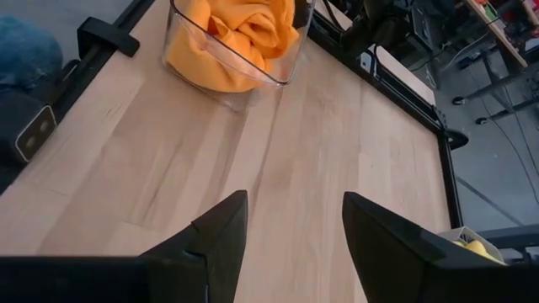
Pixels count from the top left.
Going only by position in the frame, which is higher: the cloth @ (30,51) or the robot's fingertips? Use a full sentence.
In the frame, the cloth @ (30,51) appears higher than the robot's fingertips.

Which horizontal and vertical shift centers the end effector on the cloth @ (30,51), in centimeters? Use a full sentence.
In the plane perpendicular to the gripper's axis, the tool must move to align with the cloth @ (30,51) by 24.8 cm left and 5.6 cm up.

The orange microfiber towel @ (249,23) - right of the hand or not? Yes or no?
no

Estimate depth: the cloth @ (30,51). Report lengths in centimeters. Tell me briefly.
The cloth @ (30,51) appears at a camera distance of 26.8 cm.

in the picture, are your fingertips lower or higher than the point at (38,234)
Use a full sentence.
The fingertips are higher in the picture.

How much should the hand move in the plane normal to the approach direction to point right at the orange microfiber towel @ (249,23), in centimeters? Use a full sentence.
It's 4.0 cm left and 9.0 cm up in the gripper's frame.

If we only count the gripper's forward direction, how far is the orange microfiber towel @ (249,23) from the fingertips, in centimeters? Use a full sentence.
The axial distance from the jaws to the orange microfiber towel @ (249,23) is 30.9 cm.

